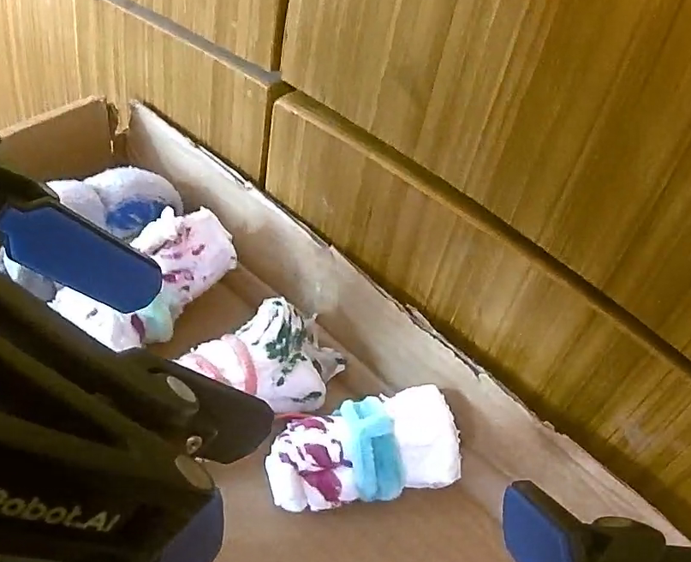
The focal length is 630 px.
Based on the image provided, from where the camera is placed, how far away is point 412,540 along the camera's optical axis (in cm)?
20.3

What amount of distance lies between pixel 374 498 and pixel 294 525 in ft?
0.096

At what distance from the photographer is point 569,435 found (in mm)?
191

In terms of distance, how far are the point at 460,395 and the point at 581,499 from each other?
0.176ft

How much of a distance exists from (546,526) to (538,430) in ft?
0.308

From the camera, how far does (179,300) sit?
0.230 meters

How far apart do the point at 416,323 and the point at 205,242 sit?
8.5 cm

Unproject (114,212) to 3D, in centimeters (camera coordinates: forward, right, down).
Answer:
(24.3, -9.1, -2.8)

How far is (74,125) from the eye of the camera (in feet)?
0.867

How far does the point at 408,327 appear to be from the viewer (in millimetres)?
211

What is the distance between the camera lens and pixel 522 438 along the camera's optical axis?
19.7 cm

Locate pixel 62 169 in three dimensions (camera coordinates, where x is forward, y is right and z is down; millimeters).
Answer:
(268, -128, -53)

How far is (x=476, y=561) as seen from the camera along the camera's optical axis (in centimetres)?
20.0

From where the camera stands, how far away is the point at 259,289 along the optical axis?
9.75 inches

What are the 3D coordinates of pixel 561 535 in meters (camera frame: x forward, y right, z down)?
(0.095, 0.035, 0.041)

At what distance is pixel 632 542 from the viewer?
0.083 m
